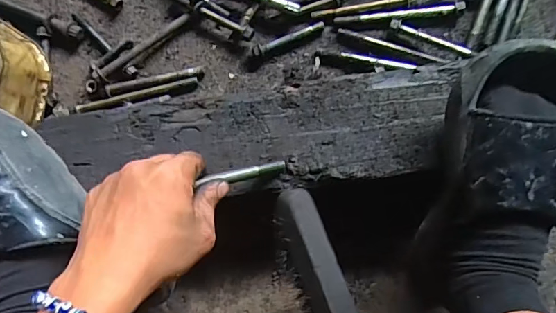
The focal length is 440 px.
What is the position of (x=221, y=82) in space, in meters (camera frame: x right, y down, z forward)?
(-0.064, -0.084, 0.498)

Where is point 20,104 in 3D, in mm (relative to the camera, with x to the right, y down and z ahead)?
(-264, -53, 451)

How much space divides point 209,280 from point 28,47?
0.316 meters

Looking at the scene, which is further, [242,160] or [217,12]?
[217,12]

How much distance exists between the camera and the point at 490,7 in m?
0.468

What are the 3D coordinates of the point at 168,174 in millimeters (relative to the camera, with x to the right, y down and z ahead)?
(-71, 12, 285)

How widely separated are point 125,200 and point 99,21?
312mm

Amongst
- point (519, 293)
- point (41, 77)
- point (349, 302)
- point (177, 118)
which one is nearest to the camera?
point (519, 293)

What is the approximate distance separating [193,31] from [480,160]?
13.22 inches

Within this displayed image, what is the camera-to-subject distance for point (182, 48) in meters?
0.503

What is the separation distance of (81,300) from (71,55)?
0.352m

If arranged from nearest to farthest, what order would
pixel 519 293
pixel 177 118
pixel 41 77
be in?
pixel 519 293 < pixel 177 118 < pixel 41 77

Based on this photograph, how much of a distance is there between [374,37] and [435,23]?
0.219ft

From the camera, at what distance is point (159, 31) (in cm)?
49.4

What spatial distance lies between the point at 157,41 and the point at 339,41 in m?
0.204

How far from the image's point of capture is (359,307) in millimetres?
483

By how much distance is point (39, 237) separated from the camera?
0.323 metres

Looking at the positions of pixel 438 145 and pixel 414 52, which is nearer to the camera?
pixel 438 145

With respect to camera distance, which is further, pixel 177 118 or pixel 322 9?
pixel 322 9

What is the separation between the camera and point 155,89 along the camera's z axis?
1.634 feet

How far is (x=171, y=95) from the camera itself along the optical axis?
50.1cm

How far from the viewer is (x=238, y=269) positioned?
494mm

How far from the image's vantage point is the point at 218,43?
501 millimetres
